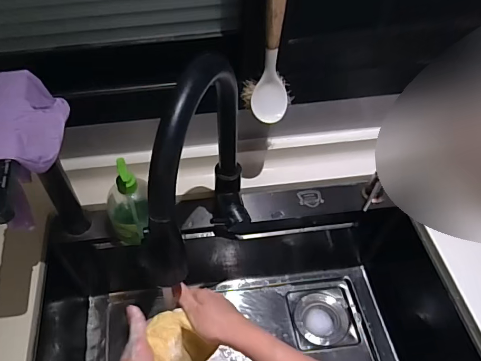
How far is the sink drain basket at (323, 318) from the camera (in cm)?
84.9
